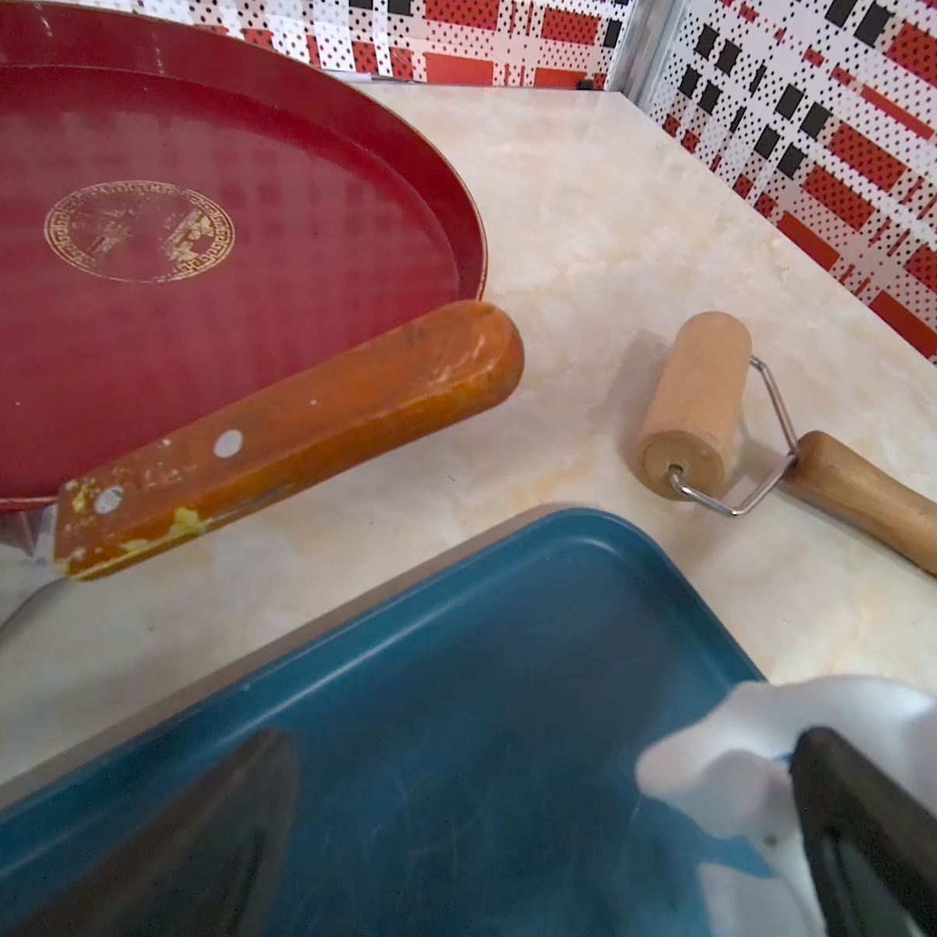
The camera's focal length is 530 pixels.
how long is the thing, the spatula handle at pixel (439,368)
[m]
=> 0.112 m.
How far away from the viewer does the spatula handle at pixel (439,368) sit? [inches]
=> 4.6 in.
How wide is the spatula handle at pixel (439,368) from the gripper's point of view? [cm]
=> 2.4 cm.
